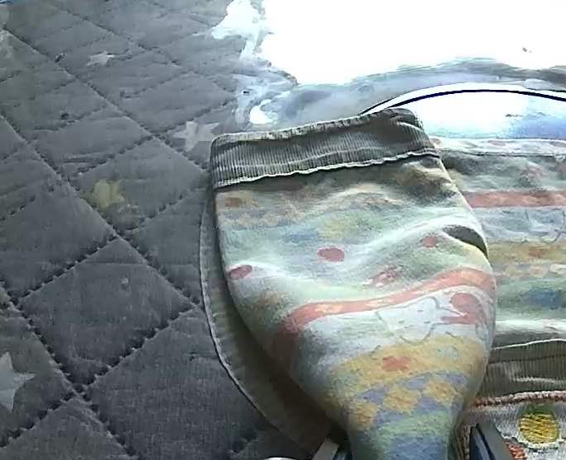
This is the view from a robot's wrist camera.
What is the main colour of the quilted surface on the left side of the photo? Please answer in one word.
Grey
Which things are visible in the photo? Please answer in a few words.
Patterned fabric items, quilted cover, gripper tips
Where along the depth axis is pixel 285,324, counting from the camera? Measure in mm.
Roughly 191 millimeters
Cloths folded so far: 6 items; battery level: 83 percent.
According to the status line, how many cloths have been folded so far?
A total of 6 cloths have been folded so far.
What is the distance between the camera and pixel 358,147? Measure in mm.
Roughly 294 millimeters
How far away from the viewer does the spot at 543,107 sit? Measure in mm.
Roughly 338 millimeters
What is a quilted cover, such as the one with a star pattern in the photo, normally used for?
It is normally used to cover a bed or another surface and provide softness or warmth.
